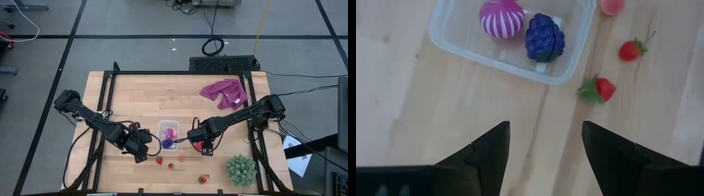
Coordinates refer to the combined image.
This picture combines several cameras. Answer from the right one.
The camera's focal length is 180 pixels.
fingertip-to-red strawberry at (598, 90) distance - 13.9 cm.
